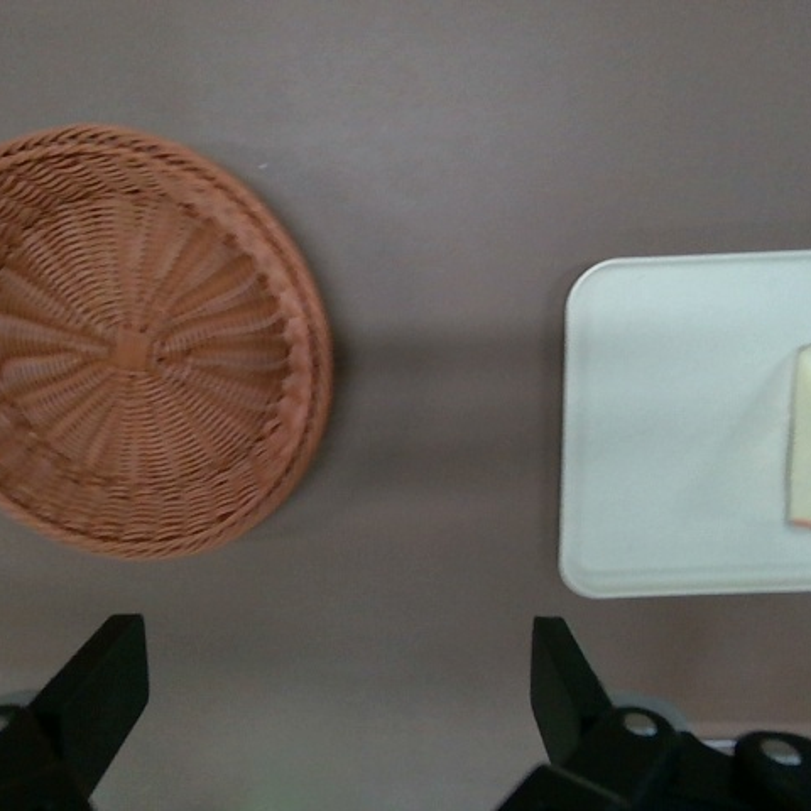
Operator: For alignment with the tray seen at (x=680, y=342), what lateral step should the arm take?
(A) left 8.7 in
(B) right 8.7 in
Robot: (B)
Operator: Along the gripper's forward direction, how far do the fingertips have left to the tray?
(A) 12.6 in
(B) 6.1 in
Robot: (A)
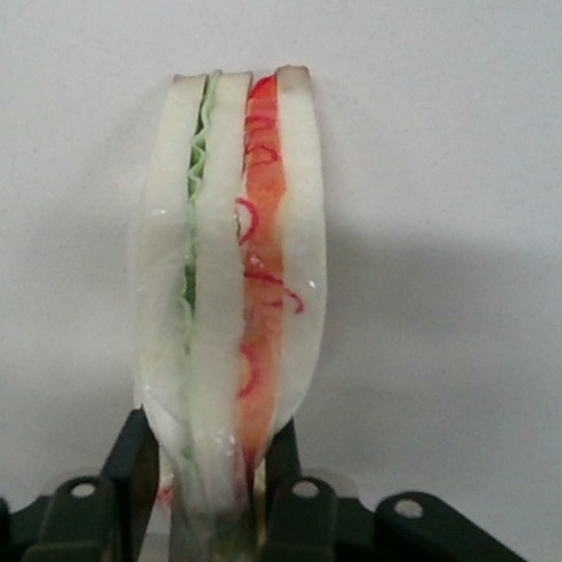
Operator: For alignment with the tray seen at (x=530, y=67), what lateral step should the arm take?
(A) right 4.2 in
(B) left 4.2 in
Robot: (A)
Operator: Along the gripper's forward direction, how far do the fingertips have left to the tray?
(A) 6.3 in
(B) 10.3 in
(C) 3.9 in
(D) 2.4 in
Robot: (D)
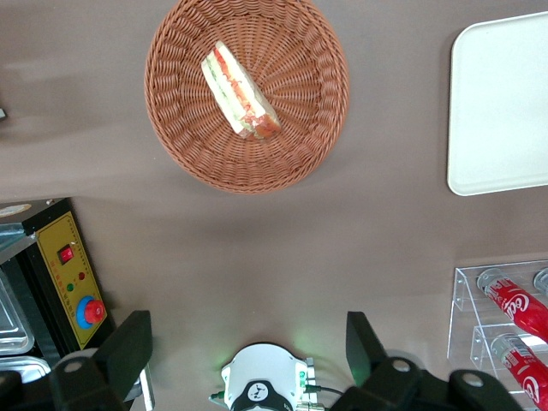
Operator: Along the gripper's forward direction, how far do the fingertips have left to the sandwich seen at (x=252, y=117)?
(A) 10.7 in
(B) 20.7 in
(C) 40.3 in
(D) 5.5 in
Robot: (A)
